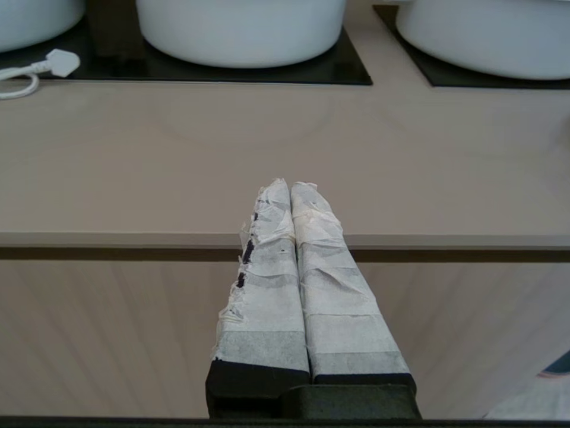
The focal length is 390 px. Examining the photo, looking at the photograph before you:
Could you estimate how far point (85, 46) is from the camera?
546 mm

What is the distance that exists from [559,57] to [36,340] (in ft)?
2.405

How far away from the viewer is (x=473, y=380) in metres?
0.549

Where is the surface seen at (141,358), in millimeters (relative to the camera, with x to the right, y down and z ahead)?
(-173, 173, 453)

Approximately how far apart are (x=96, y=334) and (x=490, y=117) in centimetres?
52.4

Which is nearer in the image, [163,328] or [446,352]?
[163,328]

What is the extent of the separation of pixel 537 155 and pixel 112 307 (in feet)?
1.554

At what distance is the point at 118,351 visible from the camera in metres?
0.439

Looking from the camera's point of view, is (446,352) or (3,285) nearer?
(3,285)

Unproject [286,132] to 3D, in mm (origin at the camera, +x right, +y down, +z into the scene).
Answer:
(0, -90, 432)

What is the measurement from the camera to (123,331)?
1.346ft

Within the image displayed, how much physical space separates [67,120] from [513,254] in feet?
1.563

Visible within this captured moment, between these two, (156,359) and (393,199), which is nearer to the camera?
(393,199)

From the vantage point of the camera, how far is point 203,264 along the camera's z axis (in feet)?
1.116

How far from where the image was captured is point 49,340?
0.416 m

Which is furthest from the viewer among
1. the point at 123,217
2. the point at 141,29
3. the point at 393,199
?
the point at 141,29

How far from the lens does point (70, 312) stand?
1.245 feet

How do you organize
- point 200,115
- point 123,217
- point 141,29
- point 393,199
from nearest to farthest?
point 123,217 → point 393,199 → point 200,115 → point 141,29

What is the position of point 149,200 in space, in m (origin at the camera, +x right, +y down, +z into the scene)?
(-0.122, -0.013, 0.341)

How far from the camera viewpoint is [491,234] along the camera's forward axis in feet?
1.134

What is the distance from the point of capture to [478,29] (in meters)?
0.531

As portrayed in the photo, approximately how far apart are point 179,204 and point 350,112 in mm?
244

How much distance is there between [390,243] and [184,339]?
249mm
